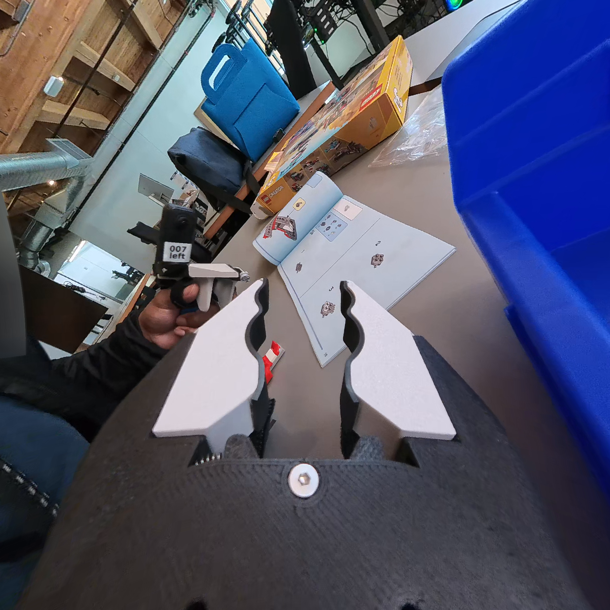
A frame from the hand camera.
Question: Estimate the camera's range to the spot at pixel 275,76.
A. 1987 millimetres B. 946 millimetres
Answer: B

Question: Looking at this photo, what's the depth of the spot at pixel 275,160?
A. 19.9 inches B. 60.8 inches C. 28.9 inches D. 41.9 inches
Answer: A

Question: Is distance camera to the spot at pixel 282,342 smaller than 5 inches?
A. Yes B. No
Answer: B

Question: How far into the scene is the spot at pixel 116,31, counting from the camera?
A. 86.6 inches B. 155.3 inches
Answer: B

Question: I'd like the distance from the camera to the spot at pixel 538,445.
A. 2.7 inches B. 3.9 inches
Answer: B

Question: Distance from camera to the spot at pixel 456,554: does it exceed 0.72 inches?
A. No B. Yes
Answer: B

